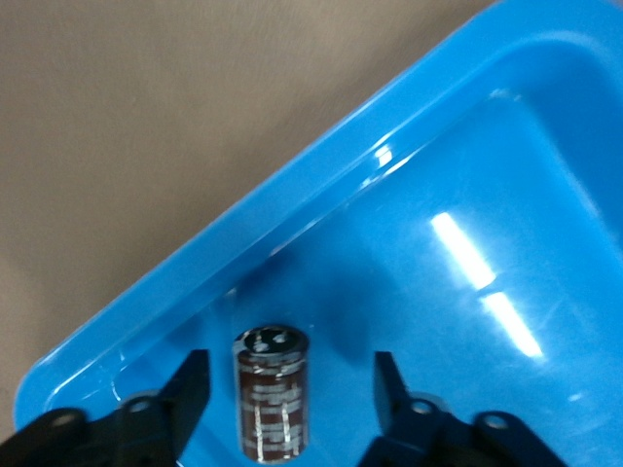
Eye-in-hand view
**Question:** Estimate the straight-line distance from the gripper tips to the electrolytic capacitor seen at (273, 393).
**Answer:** ~3.6 centimeters

